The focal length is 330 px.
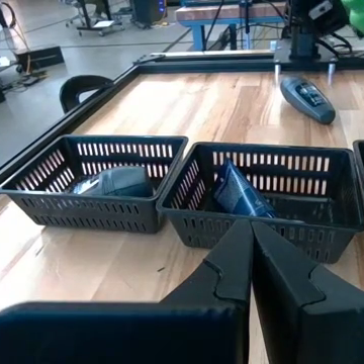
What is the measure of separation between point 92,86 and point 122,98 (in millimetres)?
60

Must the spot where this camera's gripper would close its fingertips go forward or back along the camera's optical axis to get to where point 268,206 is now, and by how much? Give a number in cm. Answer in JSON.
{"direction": "forward", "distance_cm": 17.4}

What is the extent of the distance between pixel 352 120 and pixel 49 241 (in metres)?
0.427

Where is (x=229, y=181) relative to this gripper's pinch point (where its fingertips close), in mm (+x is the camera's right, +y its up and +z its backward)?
(24, 21, -213)

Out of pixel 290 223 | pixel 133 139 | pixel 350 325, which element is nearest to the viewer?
pixel 350 325

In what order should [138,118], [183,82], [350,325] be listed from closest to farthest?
[350,325]
[138,118]
[183,82]

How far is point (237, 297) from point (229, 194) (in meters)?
0.260

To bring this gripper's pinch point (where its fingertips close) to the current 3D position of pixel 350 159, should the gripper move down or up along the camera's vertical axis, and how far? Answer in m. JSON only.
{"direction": "up", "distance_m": 0.041}

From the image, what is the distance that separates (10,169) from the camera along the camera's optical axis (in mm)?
430

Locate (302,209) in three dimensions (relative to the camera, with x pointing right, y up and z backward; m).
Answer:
(0.121, -0.028, -0.316)

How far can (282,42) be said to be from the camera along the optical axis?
72.8 cm

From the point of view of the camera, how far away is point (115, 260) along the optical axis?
0.988 ft

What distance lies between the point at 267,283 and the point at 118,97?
63.4 centimetres

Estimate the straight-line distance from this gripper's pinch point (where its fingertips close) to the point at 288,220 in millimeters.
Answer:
134

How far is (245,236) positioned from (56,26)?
714.9 centimetres

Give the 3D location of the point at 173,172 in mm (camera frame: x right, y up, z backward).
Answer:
(-7, 9, -315)

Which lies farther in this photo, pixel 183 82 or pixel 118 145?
pixel 183 82

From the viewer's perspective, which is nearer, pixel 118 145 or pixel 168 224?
pixel 168 224

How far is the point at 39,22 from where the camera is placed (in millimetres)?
6180

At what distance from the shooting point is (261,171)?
332 mm

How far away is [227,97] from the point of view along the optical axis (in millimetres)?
597

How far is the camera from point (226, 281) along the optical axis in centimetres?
6.6

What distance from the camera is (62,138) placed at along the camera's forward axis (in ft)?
1.301

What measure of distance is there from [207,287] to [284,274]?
0.057ft

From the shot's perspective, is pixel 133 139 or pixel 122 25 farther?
pixel 122 25

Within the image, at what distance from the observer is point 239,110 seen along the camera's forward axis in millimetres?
542

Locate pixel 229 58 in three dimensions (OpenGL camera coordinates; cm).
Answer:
(11.7, 29.7, -78.0)
